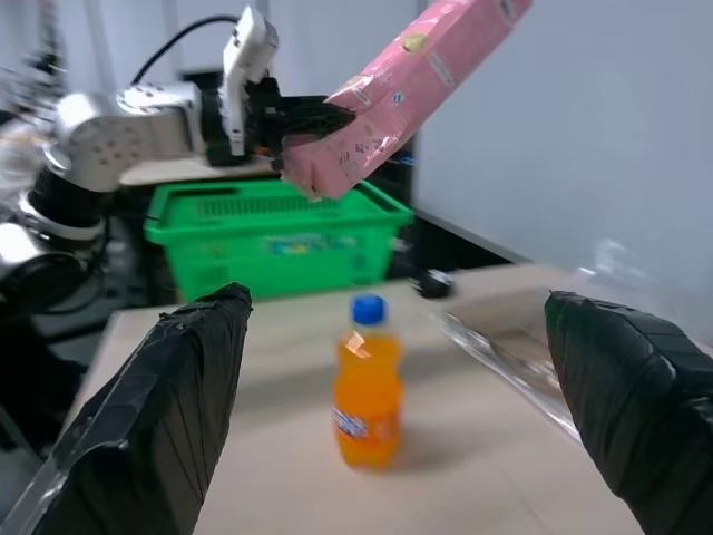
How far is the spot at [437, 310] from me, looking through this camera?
61.9 centimeters
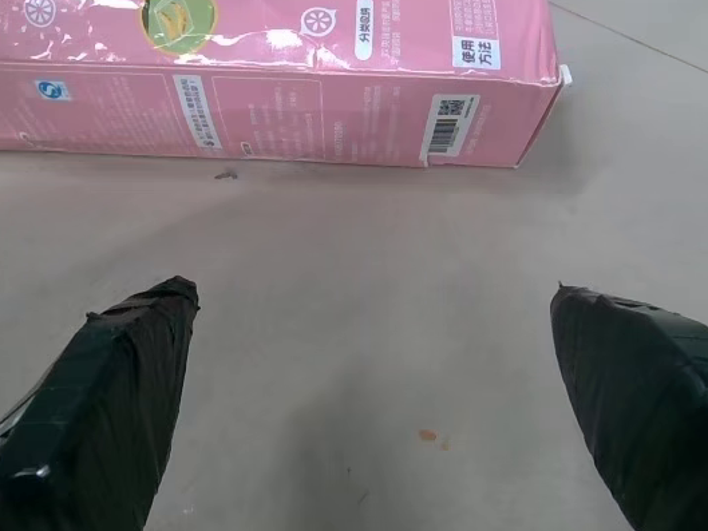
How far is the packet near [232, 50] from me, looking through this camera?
16.1 centimeters
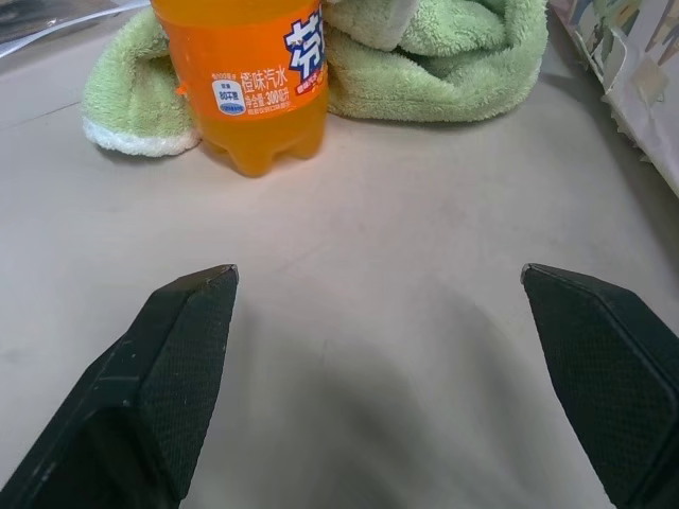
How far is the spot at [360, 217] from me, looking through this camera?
15.4 centimeters
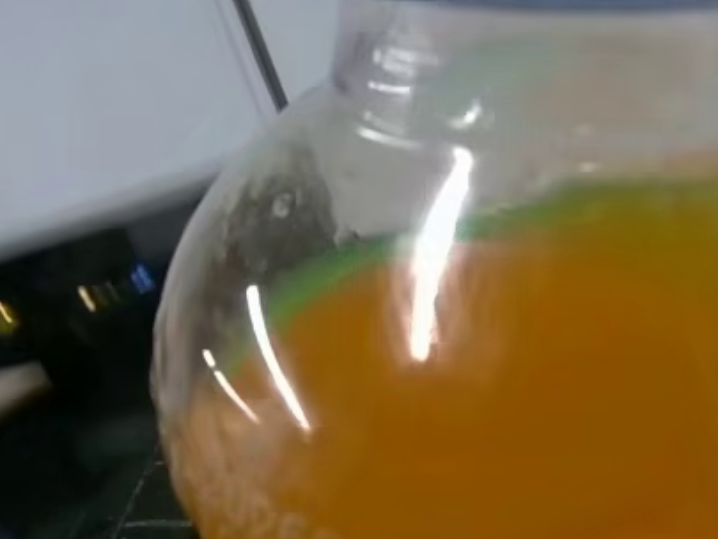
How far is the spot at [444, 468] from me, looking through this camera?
6.8 centimeters
